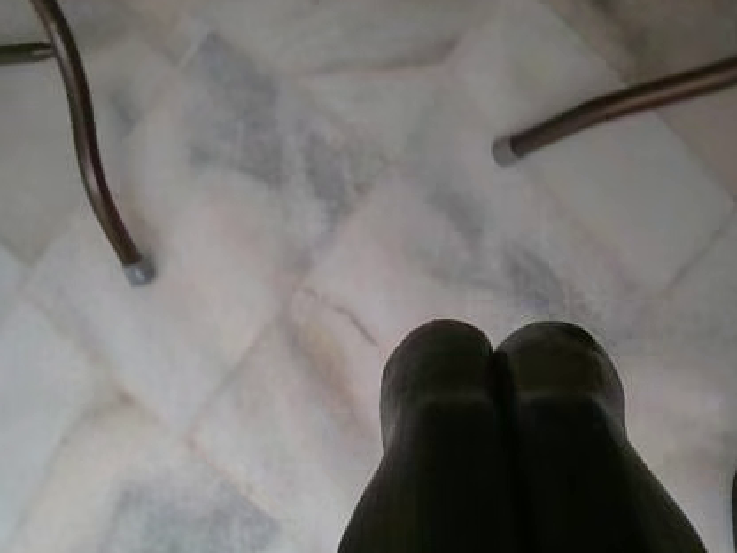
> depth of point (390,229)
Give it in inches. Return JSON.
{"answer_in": 27.9}
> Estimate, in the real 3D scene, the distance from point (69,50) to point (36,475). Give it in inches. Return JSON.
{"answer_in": 17.0}
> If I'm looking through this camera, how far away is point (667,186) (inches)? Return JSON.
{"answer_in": 24.9}
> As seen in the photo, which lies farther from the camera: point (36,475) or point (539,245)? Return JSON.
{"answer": "point (36,475)"}
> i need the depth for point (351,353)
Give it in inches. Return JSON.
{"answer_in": 27.6}
